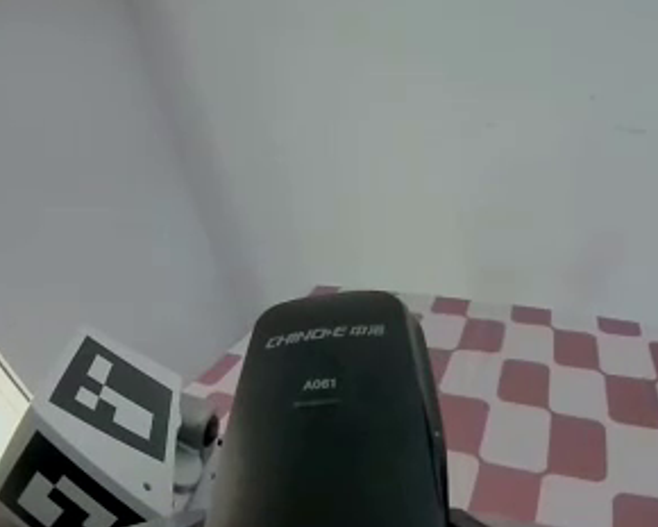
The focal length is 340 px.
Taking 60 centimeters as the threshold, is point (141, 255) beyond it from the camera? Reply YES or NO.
YES
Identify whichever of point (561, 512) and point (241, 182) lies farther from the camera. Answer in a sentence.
Point (241, 182) is more distant.
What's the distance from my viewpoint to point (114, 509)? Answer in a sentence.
I'd say 8.8 centimeters.
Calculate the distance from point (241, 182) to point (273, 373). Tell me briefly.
Around 140.9 centimeters.
